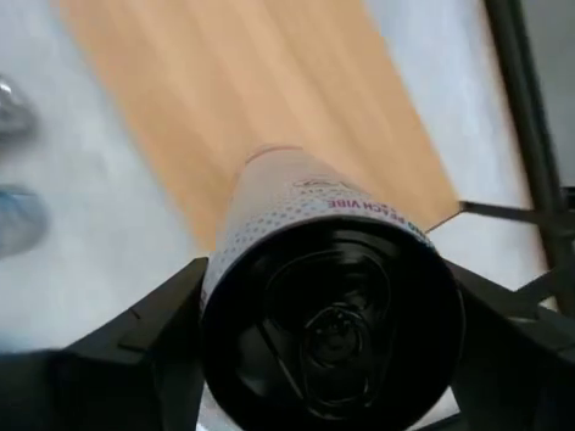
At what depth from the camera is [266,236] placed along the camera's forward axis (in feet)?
0.243

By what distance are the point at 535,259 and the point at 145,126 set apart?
14.30 inches

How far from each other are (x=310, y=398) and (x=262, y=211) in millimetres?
40

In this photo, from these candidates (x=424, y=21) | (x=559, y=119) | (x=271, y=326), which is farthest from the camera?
(x=559, y=119)

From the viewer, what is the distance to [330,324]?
7.7cm

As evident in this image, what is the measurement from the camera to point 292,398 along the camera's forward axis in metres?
0.080

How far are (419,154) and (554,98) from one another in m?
1.270

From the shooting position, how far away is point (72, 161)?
314 mm

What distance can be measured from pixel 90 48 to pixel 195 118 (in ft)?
0.276

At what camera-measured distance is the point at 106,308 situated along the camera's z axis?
32.7 cm

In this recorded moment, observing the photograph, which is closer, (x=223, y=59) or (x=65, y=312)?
(x=223, y=59)

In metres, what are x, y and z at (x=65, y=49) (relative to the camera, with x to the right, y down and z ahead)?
(-0.175, -0.131, 0.306)

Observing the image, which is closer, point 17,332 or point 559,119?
point 17,332

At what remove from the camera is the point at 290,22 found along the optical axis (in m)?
0.285

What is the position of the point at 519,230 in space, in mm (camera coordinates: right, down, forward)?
(216, 14, 371)

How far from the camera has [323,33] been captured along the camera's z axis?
289 millimetres

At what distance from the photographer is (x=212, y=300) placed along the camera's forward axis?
0.075m

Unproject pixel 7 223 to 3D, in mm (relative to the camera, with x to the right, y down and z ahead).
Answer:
(-188, 5, 260)

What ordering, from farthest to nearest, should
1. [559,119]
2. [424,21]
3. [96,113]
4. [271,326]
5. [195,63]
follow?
[559,119]
[424,21]
[96,113]
[195,63]
[271,326]

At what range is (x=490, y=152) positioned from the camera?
361 millimetres

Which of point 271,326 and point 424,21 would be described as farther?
point 424,21

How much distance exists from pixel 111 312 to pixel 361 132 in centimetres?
25.0

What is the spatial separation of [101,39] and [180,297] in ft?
0.842
